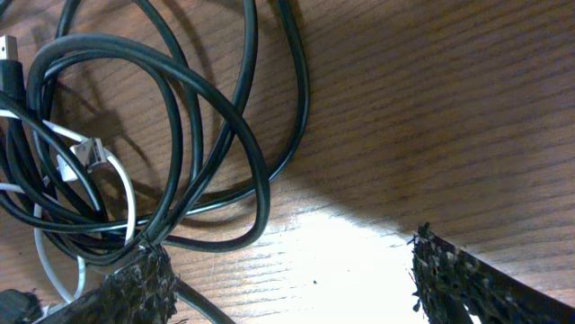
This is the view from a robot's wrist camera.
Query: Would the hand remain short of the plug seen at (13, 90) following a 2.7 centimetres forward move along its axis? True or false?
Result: true
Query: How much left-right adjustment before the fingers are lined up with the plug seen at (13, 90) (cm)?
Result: 12.5 centimetres to the left
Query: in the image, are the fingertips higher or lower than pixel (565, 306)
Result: higher
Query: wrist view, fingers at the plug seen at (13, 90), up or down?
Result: up
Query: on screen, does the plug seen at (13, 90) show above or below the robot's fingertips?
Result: above
